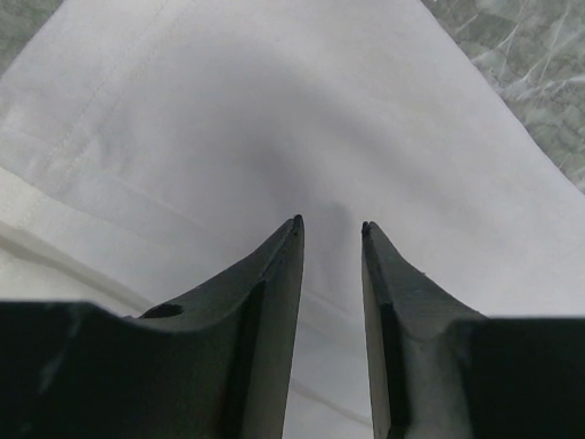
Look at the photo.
[request] How far forward along the approach axis does the white cloth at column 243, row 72 sit relative to the gripper's fingertips? Reply in plain English.
[reply] Measured along the approach axis, the fingertips are short of the white cloth by 4.2 cm.
[request] Need the left-right offset of the white cloth wrt the fingertips. Reply in plain English.
[reply] Compared with the fingertips, the white cloth sits off to the side by 3.1 cm to the left.
